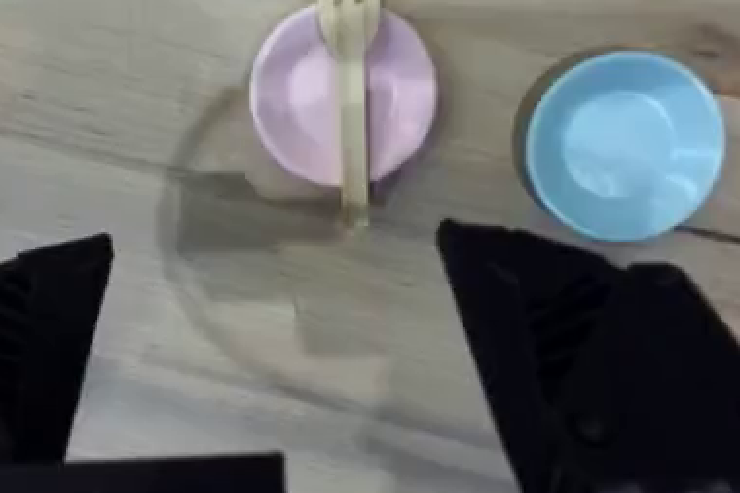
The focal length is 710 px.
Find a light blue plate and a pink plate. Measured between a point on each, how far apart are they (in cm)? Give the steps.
Light blue plate: at (626, 121), depth ≈ 29.8 cm
Pink plate: at (293, 100), depth ≈ 31.0 cm
Difference across the image ≈ 13.9 cm
Depth difference = 31.0 − 29.8 = 1.2 cm
Total distance = √(difference across the image² + depth difference²) = √(13.9² + 1.2²) = 14.0 cm
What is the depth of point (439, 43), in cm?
30.6
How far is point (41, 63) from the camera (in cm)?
32.4
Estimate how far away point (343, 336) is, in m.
0.329
